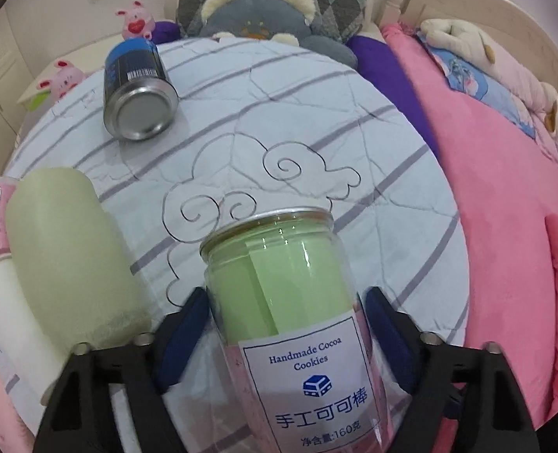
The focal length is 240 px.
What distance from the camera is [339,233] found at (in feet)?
0.513

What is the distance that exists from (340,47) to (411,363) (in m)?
0.745

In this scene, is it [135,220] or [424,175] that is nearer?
[135,220]

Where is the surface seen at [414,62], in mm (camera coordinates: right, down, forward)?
(440, -537, 555)

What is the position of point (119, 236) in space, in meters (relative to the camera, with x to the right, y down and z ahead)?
(-0.113, 0.007, 0.144)

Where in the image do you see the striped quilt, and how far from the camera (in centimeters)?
(330, 133), 18.9 centimeters

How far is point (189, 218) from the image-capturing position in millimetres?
153

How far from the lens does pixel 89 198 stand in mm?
108

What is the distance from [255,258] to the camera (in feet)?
0.287

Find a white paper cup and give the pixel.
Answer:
(6, 313)

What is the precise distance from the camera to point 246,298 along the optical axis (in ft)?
0.280

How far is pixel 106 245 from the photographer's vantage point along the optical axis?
0.337ft

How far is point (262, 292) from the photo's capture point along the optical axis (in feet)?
0.275

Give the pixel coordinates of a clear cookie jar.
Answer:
(291, 313)

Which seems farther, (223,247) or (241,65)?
(241,65)

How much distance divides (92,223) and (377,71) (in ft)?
2.140

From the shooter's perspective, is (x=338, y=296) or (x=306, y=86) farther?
(x=306, y=86)

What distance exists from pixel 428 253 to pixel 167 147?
22.0cm

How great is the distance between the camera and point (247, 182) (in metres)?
0.166

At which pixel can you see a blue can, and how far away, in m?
(137, 94), 0.134 m

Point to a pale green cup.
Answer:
(69, 258)

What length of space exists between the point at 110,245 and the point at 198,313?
6.2cm
